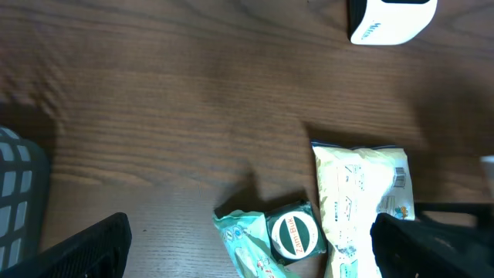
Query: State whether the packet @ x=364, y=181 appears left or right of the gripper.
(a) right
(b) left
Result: a
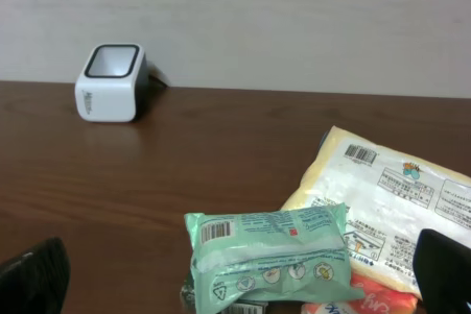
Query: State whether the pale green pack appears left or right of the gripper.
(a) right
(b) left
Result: a
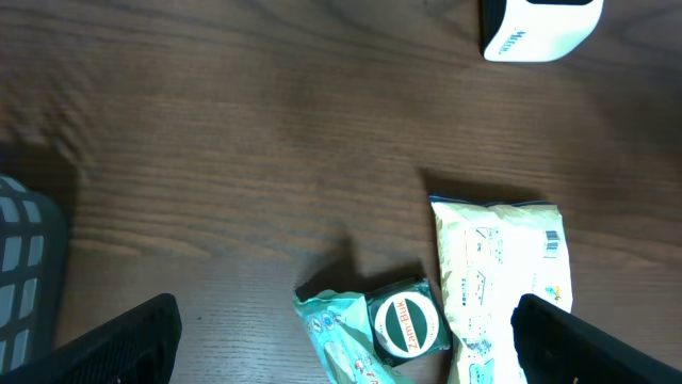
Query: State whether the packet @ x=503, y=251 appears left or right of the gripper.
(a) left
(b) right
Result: b
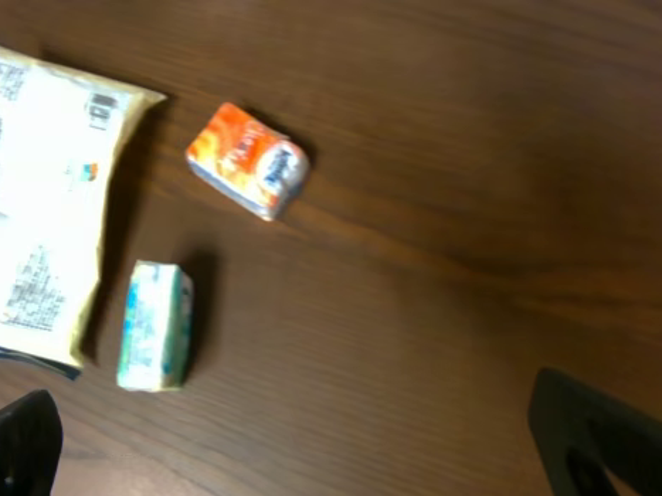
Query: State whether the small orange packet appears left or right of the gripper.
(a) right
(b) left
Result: b
